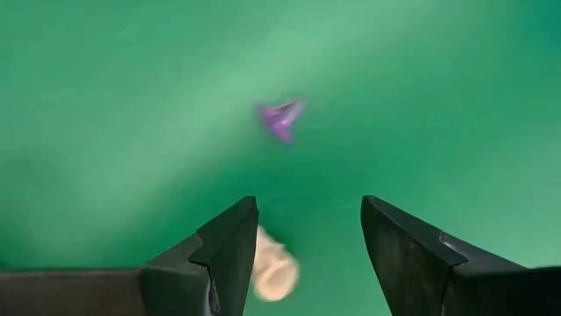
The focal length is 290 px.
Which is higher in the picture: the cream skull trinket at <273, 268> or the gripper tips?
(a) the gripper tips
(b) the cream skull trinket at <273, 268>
a
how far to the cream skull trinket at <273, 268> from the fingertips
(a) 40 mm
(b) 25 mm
b
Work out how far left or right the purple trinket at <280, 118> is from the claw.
11 mm to the left
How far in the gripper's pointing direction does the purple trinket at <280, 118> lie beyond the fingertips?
6 mm
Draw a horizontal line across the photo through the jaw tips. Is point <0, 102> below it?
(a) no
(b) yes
a
